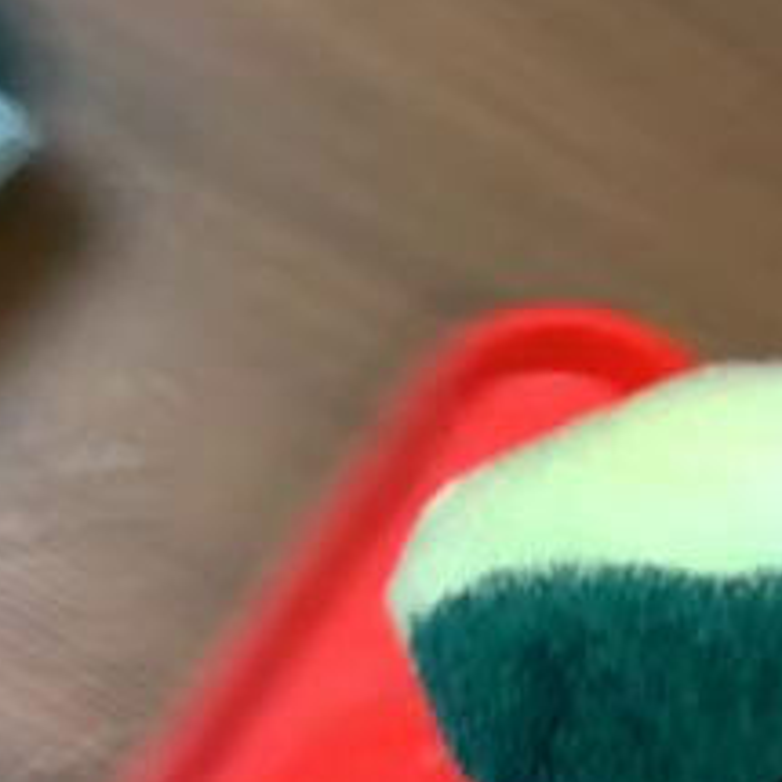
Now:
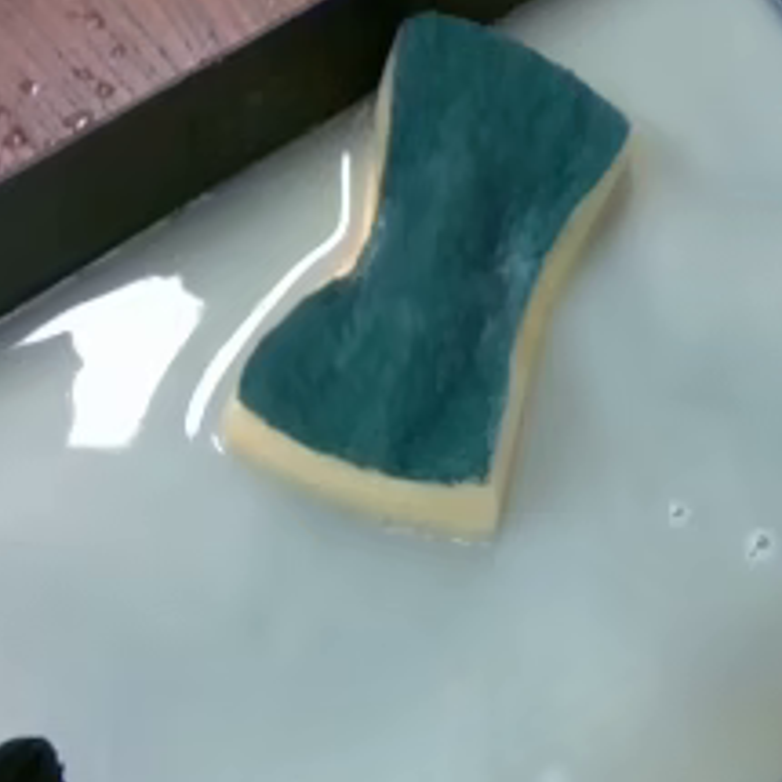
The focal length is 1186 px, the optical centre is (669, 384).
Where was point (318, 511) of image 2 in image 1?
out of view
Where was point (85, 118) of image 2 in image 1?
out of view
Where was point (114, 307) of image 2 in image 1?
out of view
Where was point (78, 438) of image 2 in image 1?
out of view
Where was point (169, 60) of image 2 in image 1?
out of view
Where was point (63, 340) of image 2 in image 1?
out of view
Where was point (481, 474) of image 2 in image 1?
out of view
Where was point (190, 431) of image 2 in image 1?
out of view
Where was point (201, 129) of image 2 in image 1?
out of view
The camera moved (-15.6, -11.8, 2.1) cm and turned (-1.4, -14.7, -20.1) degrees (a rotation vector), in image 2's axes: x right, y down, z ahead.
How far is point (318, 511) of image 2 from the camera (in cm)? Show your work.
In image 1: out of view, so can't triangulate
Depth ≈ 23.1 cm
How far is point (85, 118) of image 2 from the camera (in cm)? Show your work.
In image 1: out of view, so can't triangulate
Depth ≈ 23.5 cm
